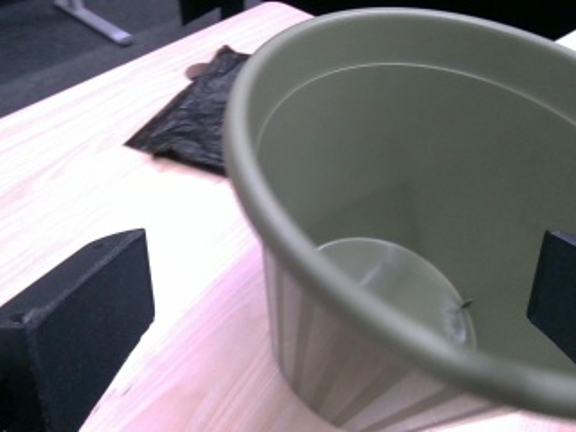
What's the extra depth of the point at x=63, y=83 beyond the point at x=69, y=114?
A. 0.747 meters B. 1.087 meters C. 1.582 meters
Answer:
B
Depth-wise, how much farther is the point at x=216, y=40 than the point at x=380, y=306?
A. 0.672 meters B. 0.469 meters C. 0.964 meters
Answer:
B
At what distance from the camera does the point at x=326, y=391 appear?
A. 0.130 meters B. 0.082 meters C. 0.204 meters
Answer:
C
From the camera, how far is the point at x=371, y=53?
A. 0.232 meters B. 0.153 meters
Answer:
A
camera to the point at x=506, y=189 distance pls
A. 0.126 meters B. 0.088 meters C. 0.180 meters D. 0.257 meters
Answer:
D
